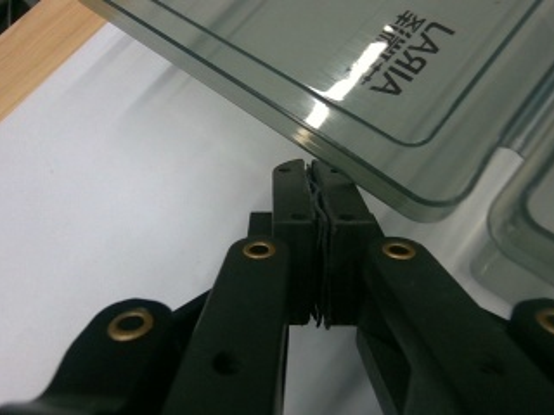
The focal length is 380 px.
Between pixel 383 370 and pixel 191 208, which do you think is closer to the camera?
pixel 383 370

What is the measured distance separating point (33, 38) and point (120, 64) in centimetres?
10.1

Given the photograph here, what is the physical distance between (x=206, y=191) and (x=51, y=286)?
0.06 meters

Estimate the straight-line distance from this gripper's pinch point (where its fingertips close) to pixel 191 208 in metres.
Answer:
0.04

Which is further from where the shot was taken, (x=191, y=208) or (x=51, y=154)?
(x=51, y=154)

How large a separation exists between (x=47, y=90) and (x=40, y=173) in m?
0.04

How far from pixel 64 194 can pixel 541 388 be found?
14.8 cm

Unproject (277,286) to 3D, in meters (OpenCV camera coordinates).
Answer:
(0.000, 0.014, 0.066)

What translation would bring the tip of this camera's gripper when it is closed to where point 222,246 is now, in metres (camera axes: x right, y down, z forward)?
(-0.023, 0.017, 0.008)

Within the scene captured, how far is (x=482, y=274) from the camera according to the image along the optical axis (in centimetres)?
9.1

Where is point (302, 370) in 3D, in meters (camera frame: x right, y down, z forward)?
(0.006, 0.042, 0.096)

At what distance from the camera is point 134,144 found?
0.14 meters

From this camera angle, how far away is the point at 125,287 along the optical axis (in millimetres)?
118

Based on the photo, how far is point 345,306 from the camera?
0.282ft

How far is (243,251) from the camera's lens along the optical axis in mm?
77

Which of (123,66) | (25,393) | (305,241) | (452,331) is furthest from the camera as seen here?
(123,66)

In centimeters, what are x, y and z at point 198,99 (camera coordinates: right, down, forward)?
(-3.0, -4.1, 14.3)

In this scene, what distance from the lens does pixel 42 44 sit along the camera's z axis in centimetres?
21.5

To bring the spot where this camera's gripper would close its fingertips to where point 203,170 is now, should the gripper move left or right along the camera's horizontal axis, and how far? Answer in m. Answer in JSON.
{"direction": "left", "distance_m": 0.031}

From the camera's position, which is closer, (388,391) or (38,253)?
(388,391)

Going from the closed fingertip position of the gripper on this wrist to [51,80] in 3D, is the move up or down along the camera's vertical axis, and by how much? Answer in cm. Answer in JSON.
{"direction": "up", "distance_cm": 5.2}

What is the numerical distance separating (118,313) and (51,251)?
0.08m

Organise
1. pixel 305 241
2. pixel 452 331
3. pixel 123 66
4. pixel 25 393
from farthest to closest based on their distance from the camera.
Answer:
pixel 123 66 → pixel 25 393 → pixel 305 241 → pixel 452 331

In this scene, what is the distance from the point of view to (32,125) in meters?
0.16

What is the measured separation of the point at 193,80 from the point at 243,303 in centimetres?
11.2

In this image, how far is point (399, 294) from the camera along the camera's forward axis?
63 millimetres

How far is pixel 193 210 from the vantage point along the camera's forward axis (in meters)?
0.12
